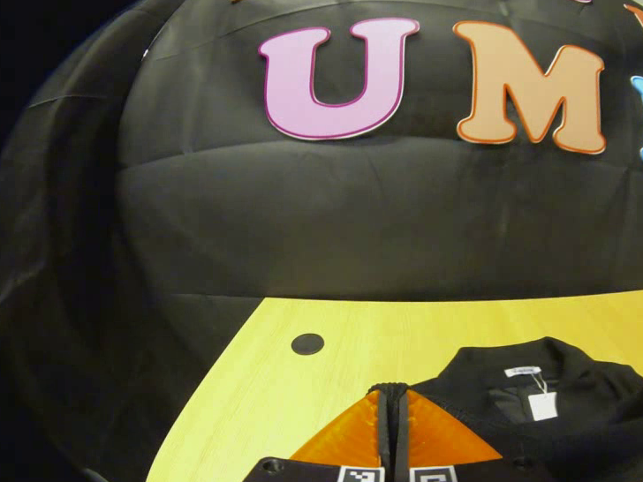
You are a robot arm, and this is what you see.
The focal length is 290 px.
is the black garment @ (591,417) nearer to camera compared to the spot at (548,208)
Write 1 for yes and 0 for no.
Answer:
1
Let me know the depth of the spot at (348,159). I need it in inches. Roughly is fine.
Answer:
18 in
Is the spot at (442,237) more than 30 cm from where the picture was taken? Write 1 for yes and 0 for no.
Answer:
1
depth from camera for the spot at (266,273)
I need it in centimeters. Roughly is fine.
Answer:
55 cm
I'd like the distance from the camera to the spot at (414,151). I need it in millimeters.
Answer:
418 mm
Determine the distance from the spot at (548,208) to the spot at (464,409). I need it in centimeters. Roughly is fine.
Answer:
42 cm
